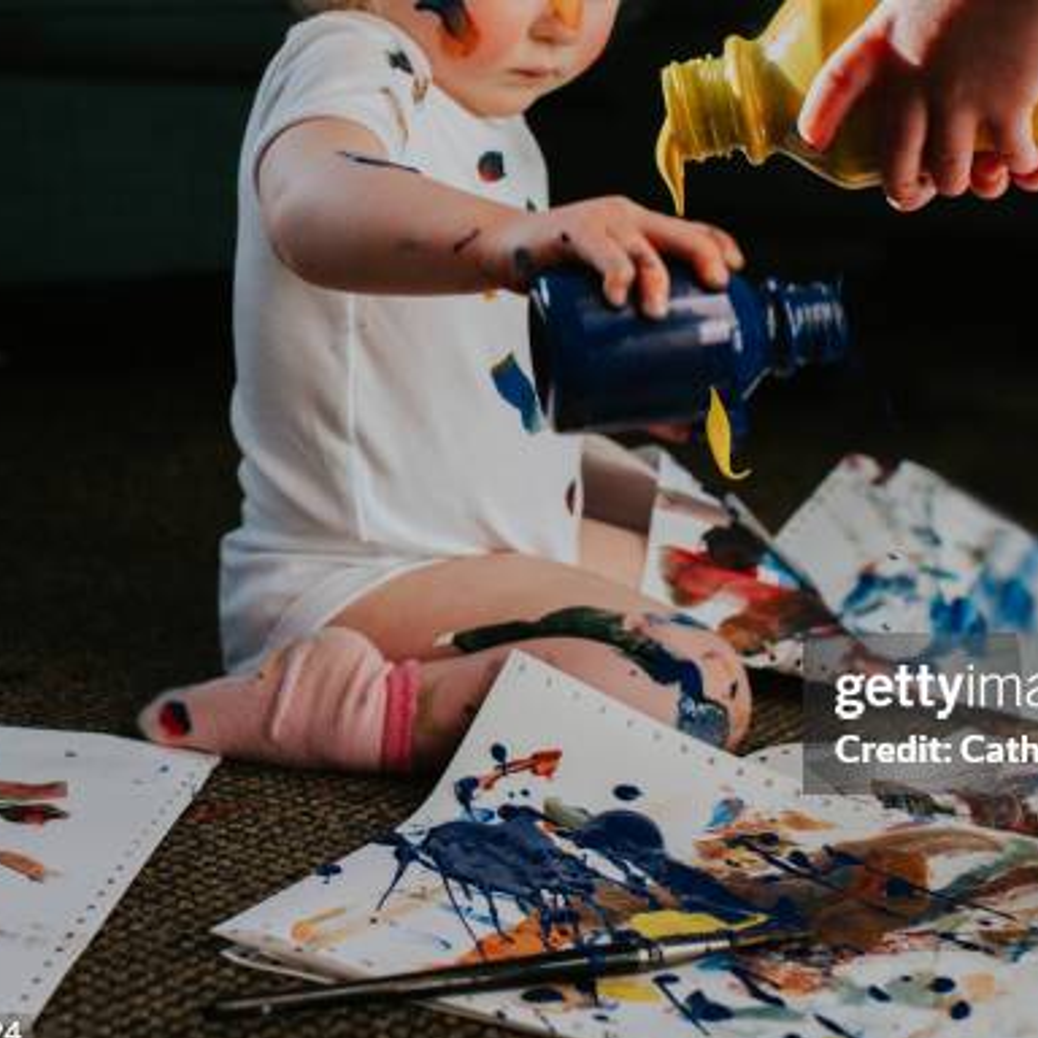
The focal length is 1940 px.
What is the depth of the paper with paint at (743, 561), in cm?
99.9
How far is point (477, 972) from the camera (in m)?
0.63
